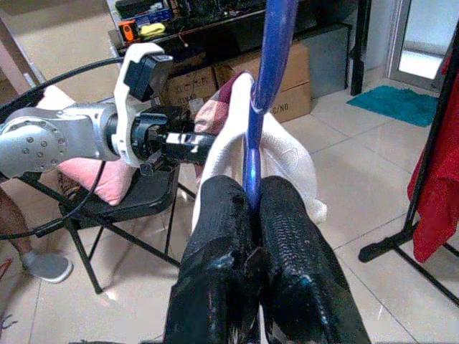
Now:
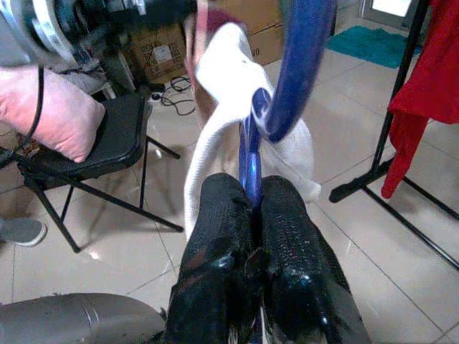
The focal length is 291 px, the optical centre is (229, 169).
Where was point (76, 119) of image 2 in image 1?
[115, 165]
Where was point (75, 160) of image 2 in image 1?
[110, 202]
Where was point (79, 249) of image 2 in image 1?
[101, 290]
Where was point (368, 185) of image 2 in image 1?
[400, 246]
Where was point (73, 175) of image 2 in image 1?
[106, 217]
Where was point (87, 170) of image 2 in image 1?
[120, 213]
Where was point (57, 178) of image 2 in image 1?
[92, 219]
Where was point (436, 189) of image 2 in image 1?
out of view
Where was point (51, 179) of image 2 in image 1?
[86, 220]
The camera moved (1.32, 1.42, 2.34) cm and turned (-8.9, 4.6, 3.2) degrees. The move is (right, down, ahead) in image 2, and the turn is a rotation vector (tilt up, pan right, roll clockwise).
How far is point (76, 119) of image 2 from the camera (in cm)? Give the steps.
In image 1: (115, 165)
Lens distortion: small
Without the rotation = (115, 165) rotated by (8.9, -4.6, -3.2) degrees = (84, 126)
Parallax in x = 84 - 76 = 8 px, too small to triangulate
Depth ≈ 83.1 cm
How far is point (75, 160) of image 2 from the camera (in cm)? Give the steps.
In image 1: (110, 202)
Lens distortion: small
Without the rotation = (110, 202) rotated by (8.9, -4.6, -3.2) degrees = (84, 164)
Parallax in x = 84 - 75 = 9 px, too small to triangulate
Depth ≈ 85.7 cm
